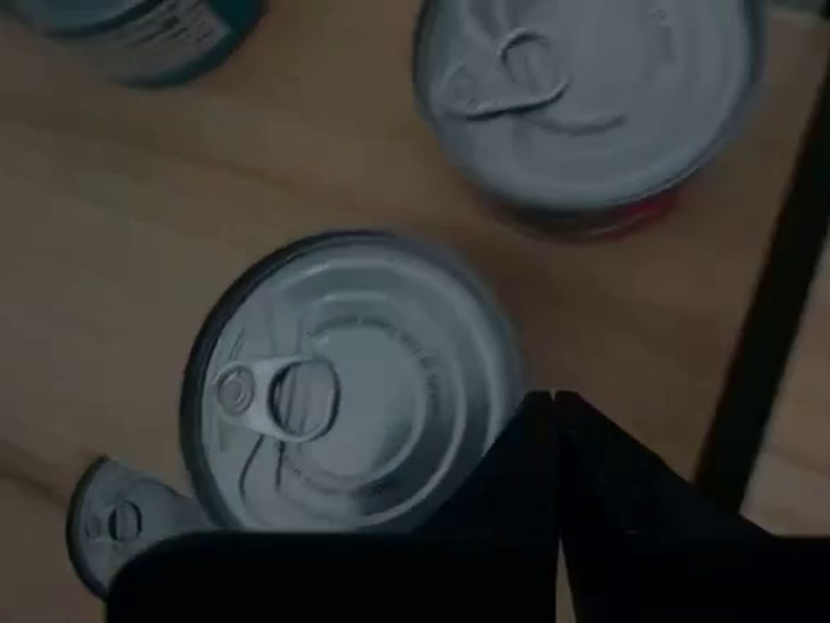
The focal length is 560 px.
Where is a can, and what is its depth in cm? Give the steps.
Pixel: (585, 94)
Edges: (424, 118), (742, 118)
Size in pixels = 742 - 424 = 318 px
Real size ≈ 7.8 cm
Distance from the camera = focal length × real size / size in pixels = 560 × 7.8 / 318 = 13.7 cm
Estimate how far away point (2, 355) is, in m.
0.185
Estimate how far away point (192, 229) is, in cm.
18.3
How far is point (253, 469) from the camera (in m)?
0.134
